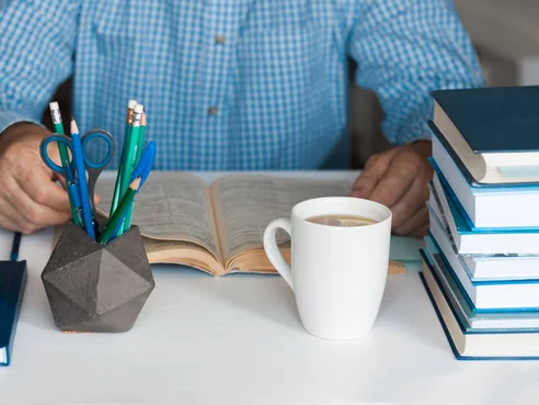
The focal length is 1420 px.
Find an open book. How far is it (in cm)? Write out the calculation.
Location: (217, 217)
Edges: (103, 213), (399, 266)
Span in the image = sqrt((399 - 103)^2 + (266 - 213)^2) = 301 px
True span: about 27.9 cm
Depth = focal length * true span / span in the image = 1420 * 27.9 / 301 = 131.6 cm
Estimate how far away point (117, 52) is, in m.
1.795
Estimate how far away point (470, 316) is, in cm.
108.8
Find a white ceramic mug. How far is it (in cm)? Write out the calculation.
Location: (334, 265)
Edges: (325, 198), (344, 338)
Span in the image = sqrt((344 - 325)^2 + (338 - 198)^2) = 141 px
True span: about 11.0 cm
Depth = focal length * true span / span in the image = 1420 * 11.0 / 141 = 110.8 cm
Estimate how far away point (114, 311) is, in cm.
111.2
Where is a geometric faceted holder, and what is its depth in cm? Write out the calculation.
Location: (98, 281)
Edges: (46, 294), (150, 267)
Span in the image = sqrt((150 - 46)^2 + (294 - 267)^2) = 107 px
True span: about 8.4 cm
Depth = focal length * true span / span in the image = 1420 * 8.4 / 107 = 111.5 cm
